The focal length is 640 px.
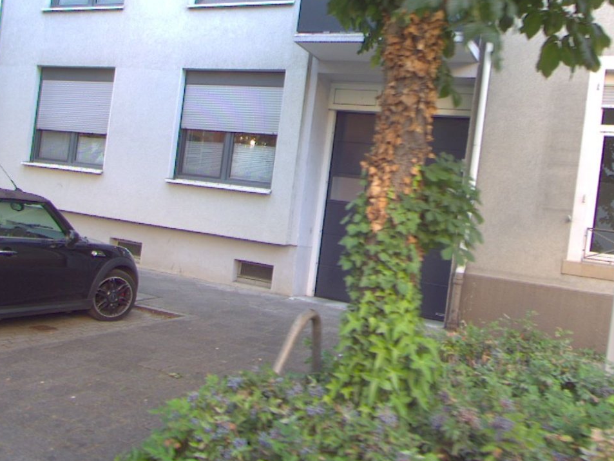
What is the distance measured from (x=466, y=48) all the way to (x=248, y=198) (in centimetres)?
839

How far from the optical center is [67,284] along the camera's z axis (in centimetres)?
708

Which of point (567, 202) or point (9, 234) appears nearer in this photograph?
point (9, 234)

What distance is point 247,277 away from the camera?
10874 mm

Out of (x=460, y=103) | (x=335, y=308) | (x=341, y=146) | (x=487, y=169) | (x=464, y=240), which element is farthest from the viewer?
(x=341, y=146)

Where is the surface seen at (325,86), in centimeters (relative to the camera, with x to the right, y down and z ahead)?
(31, -226, 1041)

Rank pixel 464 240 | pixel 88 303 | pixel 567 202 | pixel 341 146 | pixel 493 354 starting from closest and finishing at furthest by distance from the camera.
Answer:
pixel 464 240, pixel 493 354, pixel 88 303, pixel 567 202, pixel 341 146

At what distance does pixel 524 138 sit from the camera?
857 centimetres

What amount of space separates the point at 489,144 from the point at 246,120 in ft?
13.6

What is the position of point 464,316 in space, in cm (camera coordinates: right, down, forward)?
(218, 113, 864)

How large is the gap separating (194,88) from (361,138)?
3.16 m

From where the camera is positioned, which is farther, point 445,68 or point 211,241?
point 211,241

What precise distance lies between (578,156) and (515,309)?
2138 millimetres

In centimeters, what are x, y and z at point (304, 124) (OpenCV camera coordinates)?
(-3, -164, 1021)

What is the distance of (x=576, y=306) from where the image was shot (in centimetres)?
810

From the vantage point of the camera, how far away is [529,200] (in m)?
8.49

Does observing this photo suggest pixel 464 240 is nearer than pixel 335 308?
Yes

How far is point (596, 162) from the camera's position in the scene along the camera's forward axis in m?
8.23

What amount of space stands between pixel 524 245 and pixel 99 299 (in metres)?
5.50

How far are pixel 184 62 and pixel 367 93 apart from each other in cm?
339

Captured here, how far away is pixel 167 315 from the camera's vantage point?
8326 mm

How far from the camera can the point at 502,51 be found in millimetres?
2363

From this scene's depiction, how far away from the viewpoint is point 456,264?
3.20 m
